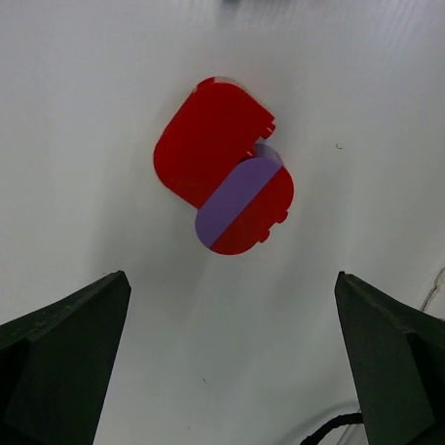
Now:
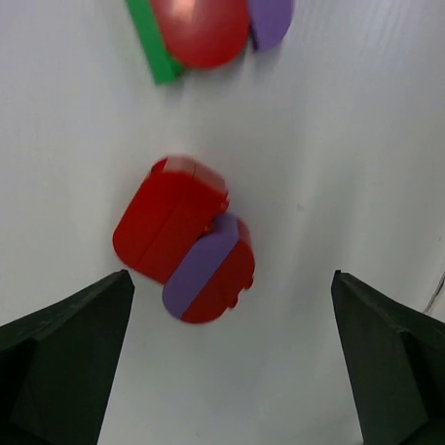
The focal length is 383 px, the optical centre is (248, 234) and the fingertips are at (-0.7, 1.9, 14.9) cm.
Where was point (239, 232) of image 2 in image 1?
[280, 160]
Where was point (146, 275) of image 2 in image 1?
[182, 197]
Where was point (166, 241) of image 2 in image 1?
[209, 161]
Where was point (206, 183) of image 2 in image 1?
[257, 101]
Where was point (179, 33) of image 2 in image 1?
out of view
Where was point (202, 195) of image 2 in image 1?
[252, 113]
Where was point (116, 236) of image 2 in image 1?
[156, 151]
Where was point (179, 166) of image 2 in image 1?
[229, 82]
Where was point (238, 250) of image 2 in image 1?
[279, 178]
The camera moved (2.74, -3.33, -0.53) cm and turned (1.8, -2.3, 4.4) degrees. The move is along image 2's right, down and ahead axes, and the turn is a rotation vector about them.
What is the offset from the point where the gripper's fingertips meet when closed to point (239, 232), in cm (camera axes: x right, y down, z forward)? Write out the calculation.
In image 1: (280, 160)
Lens distortion: small
Without the rotation = (280, 160) rotated by (-1.8, 2.3, -4.4) degrees = (290, 169)
Shift in y = 169 - 232 = -63 px
Pixels from centre = 169 - 234 = -65 px
Depth = (focal length × move down - pixels from centre × move ahead) / shift = (383 × (-3.33) - (-65) × (-0.53)) / (-63) = (-1275.39 - 34.45) / (-63) = -1309.84 / (-63) = 20.8 cm
Right of the camera = (x - centre x) × depth / focal length = (239 - 248) × 20.8 / 383 = -0.5 cm
Down from the camera = (y - centre y) × depth / focal length = (232 - 234) × 20.8 / 383 = -0.1 cm
Offset = (right, down, depth) - fingertips = (-0.5, -0.1, 20.8) - (-0.7, 1.9, 14.9) = (0.2, -2.0, 5.9) cm
Is that point where the fingertips would close? no
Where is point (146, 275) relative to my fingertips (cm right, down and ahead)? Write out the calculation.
In image 1: (182, 197)
Lens distortion: small
Without the rotation = (182, 197) rotated by (-1.8, 2.3, -4.4) degrees = (196, 214)
Shift in y = 214 - 275 = -61 px
Pixels from centre = 214 - 234 = -20 px
Depth = (focal length × move down - pixels from centre × move ahead) / shift = (383 × (-3.33) - (-20) × (-0.53)) / (-61) = (-1275.39 - 10.6) / (-61) = -1285.99 / (-61) = 21.1 cm
Right of the camera = (x - centre x) × depth / focal length = (146 - 248) × 21.1 / 383 = -5.6 cm
Down from the camera = (y - centre y) × depth / focal length = (275 - 234) × 21.1 / 383 = 2.3 cm
Offset = (right, down, depth) - fingertips = (-5.6, 2.3, 21.1) - (-0.7, 1.9, 14.9) = (-4.9, 0.4, 6.2) cm
Is that point where the fingertips would close? no
